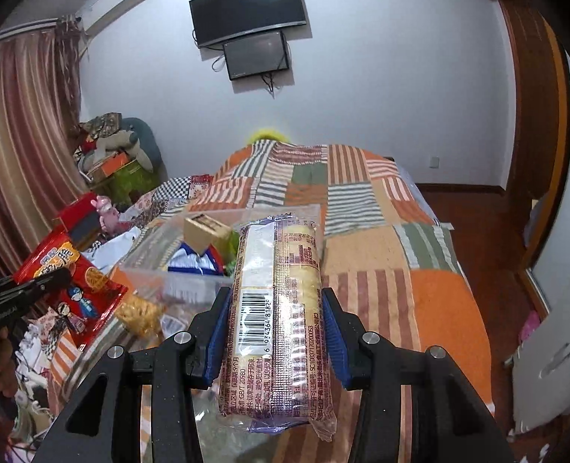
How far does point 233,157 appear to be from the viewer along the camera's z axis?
2.918 feet

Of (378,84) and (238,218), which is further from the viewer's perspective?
(378,84)

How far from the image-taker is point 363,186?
1.977 ft

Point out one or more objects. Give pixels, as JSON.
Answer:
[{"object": "long clear-wrapped biscuit pack", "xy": [277, 319]}]

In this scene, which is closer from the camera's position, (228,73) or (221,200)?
(221,200)

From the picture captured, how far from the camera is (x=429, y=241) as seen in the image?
11.74 inches

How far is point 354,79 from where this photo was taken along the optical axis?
4.035 feet

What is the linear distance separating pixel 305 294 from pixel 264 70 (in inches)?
59.51

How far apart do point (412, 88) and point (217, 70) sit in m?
1.341

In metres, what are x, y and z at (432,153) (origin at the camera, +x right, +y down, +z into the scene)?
(1.132, -0.597, 1.436)

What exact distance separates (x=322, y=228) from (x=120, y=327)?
0.396 meters

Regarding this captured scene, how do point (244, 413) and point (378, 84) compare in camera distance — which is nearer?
point (244, 413)

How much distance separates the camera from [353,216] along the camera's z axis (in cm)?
47.3

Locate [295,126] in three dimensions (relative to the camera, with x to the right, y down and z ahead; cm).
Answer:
(7.5, -72.0, 148.3)

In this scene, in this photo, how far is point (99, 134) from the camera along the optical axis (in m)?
1.349

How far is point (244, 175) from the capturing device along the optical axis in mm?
673

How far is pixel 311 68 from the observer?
1.221 meters

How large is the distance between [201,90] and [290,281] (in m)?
1.727
